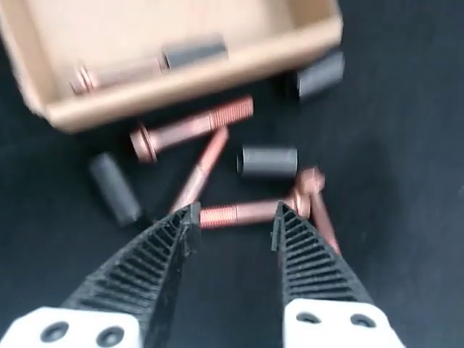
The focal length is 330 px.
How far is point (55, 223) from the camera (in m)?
0.172
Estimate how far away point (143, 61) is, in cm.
19.1
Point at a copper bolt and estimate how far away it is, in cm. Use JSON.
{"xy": [148, 143], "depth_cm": 18.3}
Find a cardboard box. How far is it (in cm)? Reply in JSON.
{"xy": [158, 22], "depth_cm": 19.6}
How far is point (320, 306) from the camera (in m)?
0.076
